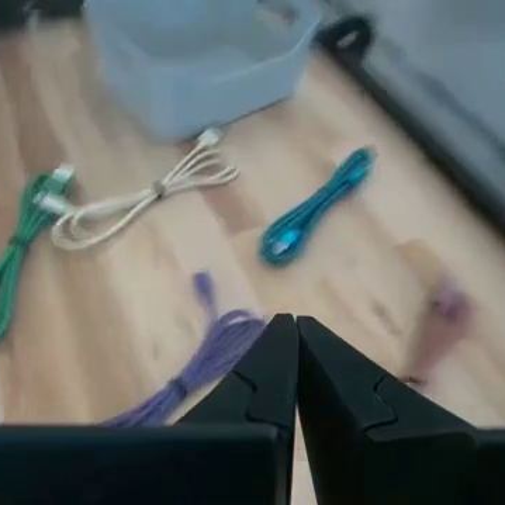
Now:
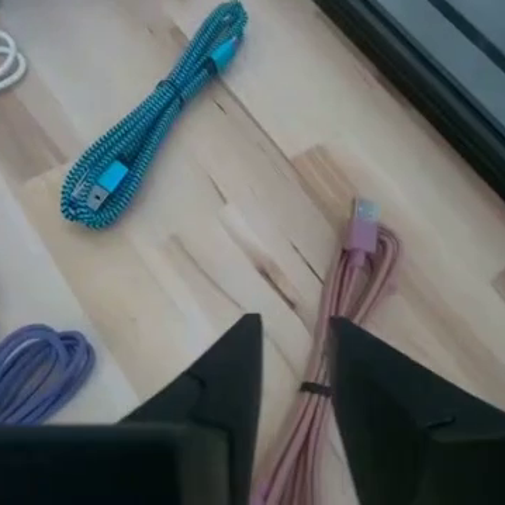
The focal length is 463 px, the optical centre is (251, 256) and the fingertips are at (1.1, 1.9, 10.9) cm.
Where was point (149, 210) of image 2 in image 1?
[308, 261]
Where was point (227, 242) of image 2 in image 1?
[356, 288]
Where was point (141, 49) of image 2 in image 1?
[304, 169]
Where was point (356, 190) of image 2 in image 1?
[443, 270]
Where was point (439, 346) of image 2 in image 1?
[497, 374]
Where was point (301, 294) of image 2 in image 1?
[402, 328]
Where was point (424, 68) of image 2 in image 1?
[494, 193]
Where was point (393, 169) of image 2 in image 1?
[469, 260]
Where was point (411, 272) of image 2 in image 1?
[479, 328]
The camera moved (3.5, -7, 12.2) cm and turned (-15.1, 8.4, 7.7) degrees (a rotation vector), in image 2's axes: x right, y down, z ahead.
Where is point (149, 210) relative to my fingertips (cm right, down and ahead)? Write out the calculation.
Same point in image 1: (308, 261)
Lens distortion: small
Corrected for the turn = (308, 261) rotated by (15.1, -8.4, -7.7) degrees = (232, 134)
Disparity in x = 232 − 149 = 83 px
Pixels from centre = 232 − 251 = -19 px
Depth = (focal length × move right − pixels from centre × move ahead) / disparity = (463 × 3.5 − (-19) × 12.2) / 83 = (1620.5 − (-231.8)) / 83 = 1852.3 / 83 = 22.3 cm
Right of the camera = (x − centre x) × depth / focal length = (149 − 251) × 22.3 / 463 = -4.9 cm
Down from the camera = (y − centre y) × depth / focal length = (210 − 256) × 22.3 / 463 = -2.2 cm
From the fingertips = (right, down, depth) − fingertips = (-4.9, -2.2, 22.3) − (1.1, 1.9, 10.9) = (-6.0, -4.1, 11.4) cm
Is that point where the fingertips would close? no
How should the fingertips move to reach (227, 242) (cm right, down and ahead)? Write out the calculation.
Same point in image 1: (356, 288)
Lens distortion: small
Corrected for the turn = (356, 288) rotated by (15.1, -8.4, -7.7) degrees = (283, 156)
Disparity in y = 156 − 242 = -86 px
Pixels from centre = 156 − 256 = -100 px
Depth = (focal length × move down − pixels from centre × move ahead) / disparity = (463 × (-7) − (-100) × 12.2) / (-86) = (-3241 − (-1220)) / (-86) = -2021 / (-86) = 23.5 cm
Right of the camera = (x − centre x) × depth / focal length = (227 − 251) × 23.5 / 463 = -1.2 cm
Down from the camera = (y − centre y) × depth / focal length = (242 − 256) × 23.5 / 463 = -0.7 cm
From the fingertips = (right, down, depth) − fingertips = (-1.2, -0.7, 23.5) − (1.1, 1.9, 10.9) = (-2.3, -2.6, 12.6) cm
Is that point where the fingertips would close? no
